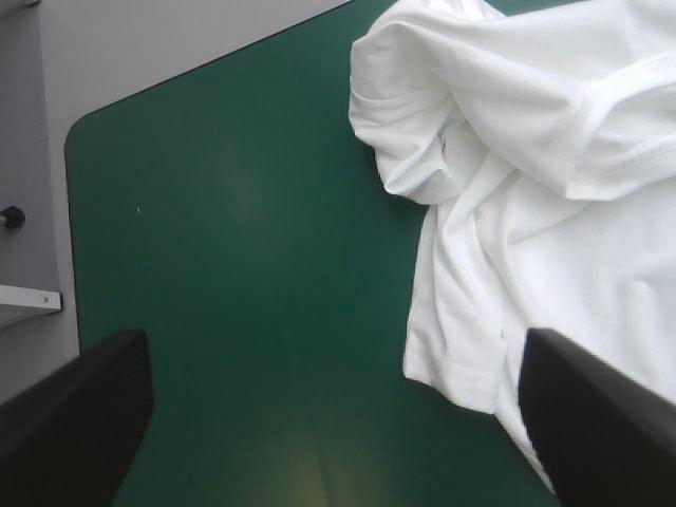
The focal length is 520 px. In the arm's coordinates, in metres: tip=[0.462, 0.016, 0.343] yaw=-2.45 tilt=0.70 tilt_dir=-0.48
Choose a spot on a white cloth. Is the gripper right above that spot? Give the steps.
White cloth: at (526, 126)
Going straight down, the gripper lands at: (455, 369)
Offset right in the picture: about 0.060 m
Offset up in the picture: about 0.148 m
Picture right, in the arm's axes = (cos(yaw), sin(yaw)) = (cos(-2.45), sin(-2.45)) = (-0.770, -0.638)
Picture up, in the arm's axes = (-sin(yaw), cos(yaw)) = (0.638, -0.770)
Move = offset right * picture right + offset up * picture up = 0.060 * (-0.770, -0.638) + 0.148 * (0.638, -0.770) = (0.048, -0.152) m
Goal = tip + move = (0.462, 0.016) + (0.048, -0.152) = (0.510, -0.136) m
Length of the move = sqrt(0.048^2 + (-0.152)^2) = 0.159 m
Lined up (within 0.02 m)? 0.159 >= 0.02, so no
